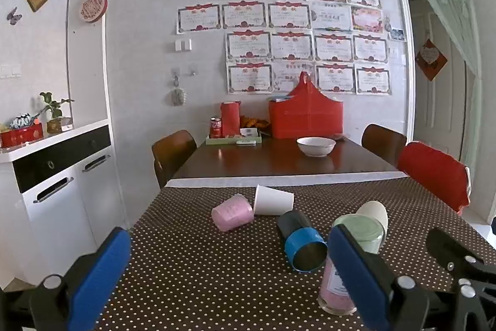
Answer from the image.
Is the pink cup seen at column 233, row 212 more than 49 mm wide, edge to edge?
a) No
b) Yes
b) Yes
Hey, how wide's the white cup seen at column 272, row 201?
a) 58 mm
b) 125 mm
a) 58 mm
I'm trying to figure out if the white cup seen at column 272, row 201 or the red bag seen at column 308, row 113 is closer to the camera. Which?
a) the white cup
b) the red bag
a) the white cup
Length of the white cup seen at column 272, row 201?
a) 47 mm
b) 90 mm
b) 90 mm
